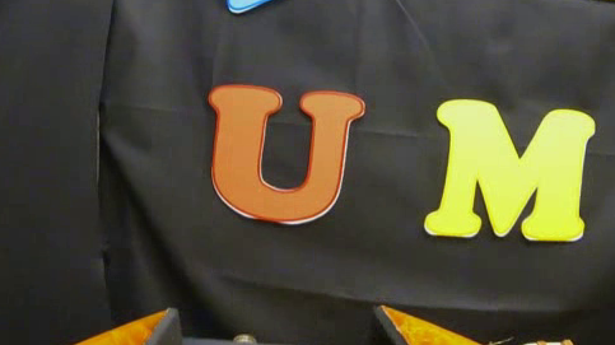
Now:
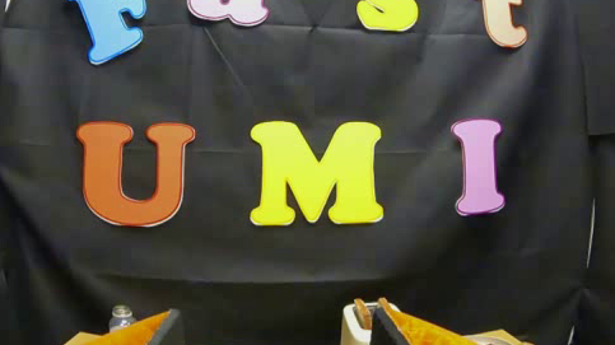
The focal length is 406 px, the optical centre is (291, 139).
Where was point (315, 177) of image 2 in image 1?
[512, 177]
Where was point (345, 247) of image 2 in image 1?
[531, 270]
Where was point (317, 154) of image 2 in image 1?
[518, 148]
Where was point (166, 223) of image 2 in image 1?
[314, 221]
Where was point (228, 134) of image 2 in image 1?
[407, 112]
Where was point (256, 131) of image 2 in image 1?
[444, 111]
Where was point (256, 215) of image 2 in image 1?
[433, 221]
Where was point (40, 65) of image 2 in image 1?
[164, 14]
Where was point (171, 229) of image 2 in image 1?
[320, 229]
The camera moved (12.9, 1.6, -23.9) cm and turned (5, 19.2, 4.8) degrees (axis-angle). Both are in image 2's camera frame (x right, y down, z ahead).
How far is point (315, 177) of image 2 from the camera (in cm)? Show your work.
Same point in image 1: (512, 177)
Lens distortion: too large to triangulate
Depth by eye ≈ 106.7 cm
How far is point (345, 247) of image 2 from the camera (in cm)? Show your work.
Same point in image 1: (531, 270)
Lens distortion: too large to triangulate
Depth by eye ≈ 103.6 cm
